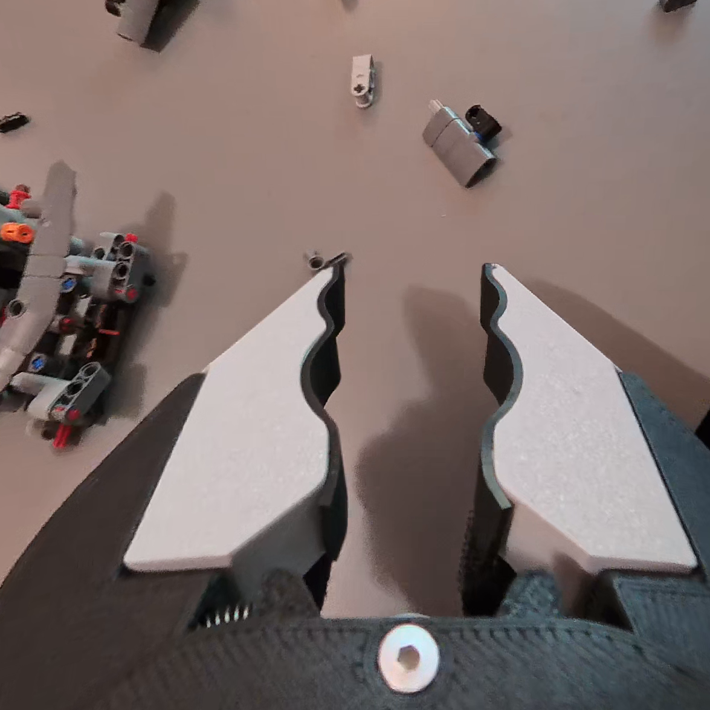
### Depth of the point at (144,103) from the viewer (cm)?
About 24.1 cm

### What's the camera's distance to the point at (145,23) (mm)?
About 237 mm

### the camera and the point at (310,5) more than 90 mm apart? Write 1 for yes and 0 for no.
1

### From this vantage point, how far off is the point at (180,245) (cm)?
About 21.5 cm

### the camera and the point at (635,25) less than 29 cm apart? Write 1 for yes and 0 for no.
1

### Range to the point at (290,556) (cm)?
About 7.4 cm

